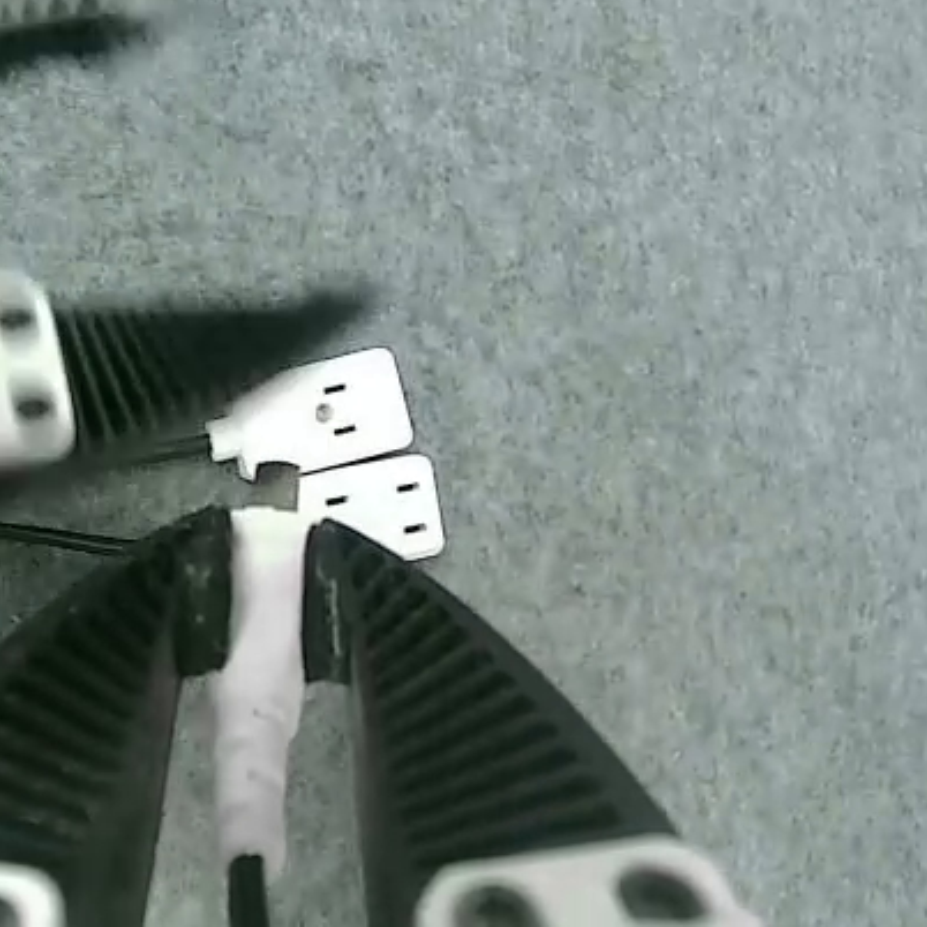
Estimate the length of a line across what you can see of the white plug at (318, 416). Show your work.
Physical span ≈ 5.6 cm
Opposite edges: (214, 442), (404, 395)
Span in the image = √((404 − 214)² + (442 − 395)²) = 196 px
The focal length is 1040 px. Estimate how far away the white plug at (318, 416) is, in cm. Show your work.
Distance from the camera = focal length × physical span / span in the image = 1040 × 5.6 / 196 = 29.7 cm
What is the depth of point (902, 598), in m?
0.39
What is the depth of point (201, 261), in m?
0.30
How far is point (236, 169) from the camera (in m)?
0.31
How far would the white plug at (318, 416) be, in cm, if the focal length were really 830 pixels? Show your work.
Distance from the camera = focal length × physical span / span in the image = 830 × 5.6 / 196 = 23.7 cm
